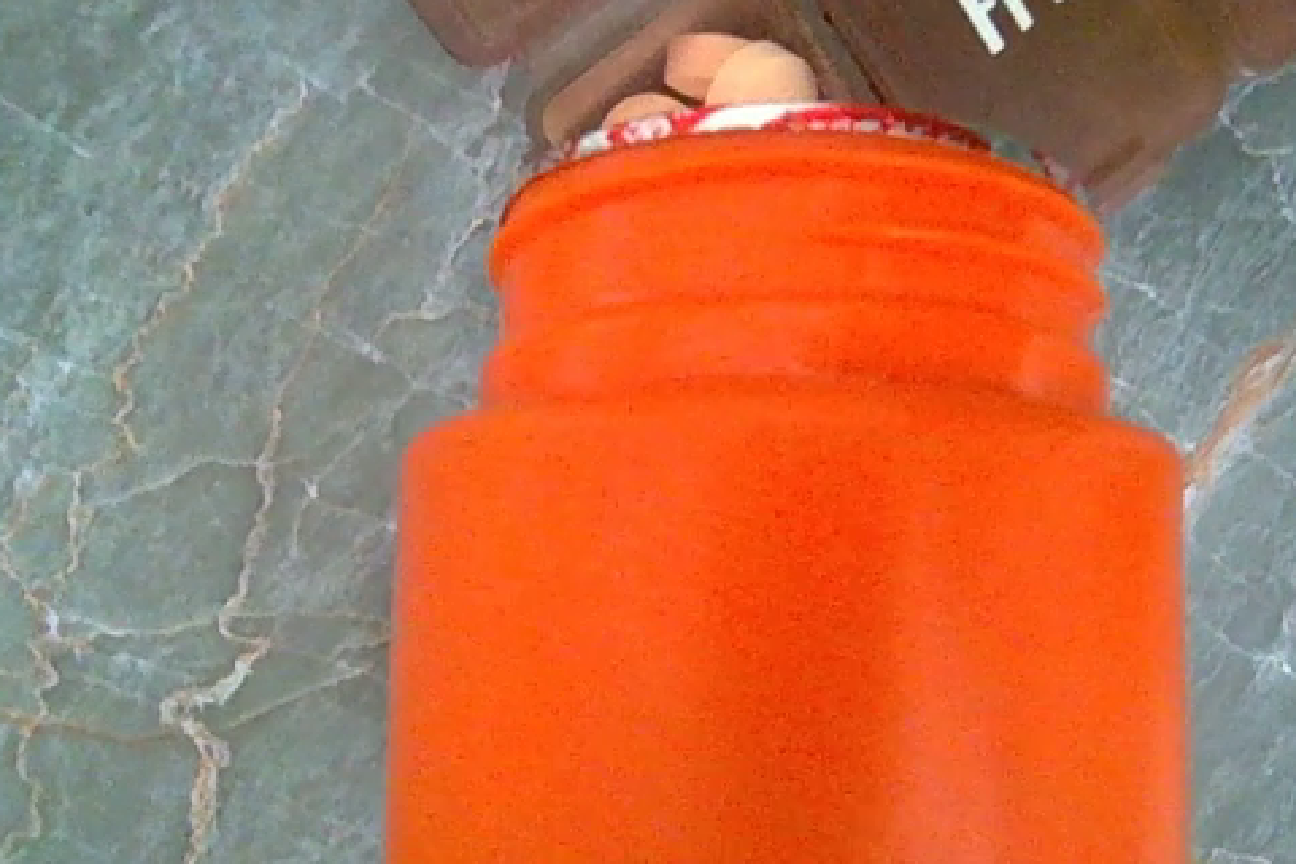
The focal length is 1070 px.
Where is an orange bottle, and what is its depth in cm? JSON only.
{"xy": [784, 681], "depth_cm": 5.3}
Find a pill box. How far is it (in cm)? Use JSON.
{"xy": [1067, 60], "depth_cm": 9.5}
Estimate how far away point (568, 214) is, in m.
0.063
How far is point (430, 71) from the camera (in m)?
0.108
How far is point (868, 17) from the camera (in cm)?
9.2
